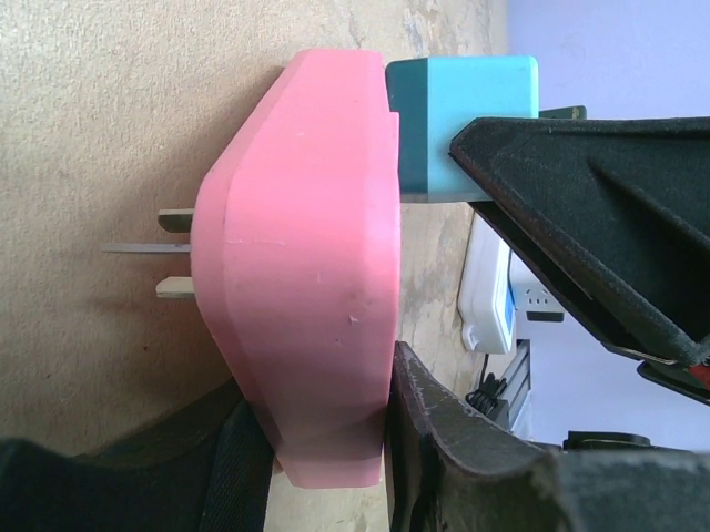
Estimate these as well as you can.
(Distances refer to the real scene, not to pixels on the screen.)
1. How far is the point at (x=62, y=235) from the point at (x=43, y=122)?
The straight-line distance between the point at (x=62, y=235) and the point at (x=43, y=122) is 2.4 centimetres.
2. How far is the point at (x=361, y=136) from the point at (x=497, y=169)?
The straight-line distance between the point at (x=361, y=136) and the point at (x=497, y=169) is 5.4 centimetres.
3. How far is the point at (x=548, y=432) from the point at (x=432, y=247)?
The straight-line distance between the point at (x=548, y=432) and the point at (x=432, y=247) is 47.8 centimetres.
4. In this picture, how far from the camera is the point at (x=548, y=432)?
Seen from the camera, the point at (x=548, y=432) lies at a depth of 66.3 centimetres.
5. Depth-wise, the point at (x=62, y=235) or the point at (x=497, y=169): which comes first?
Of the point at (x=62, y=235) and the point at (x=497, y=169), the lower depth value goes to the point at (x=62, y=235).
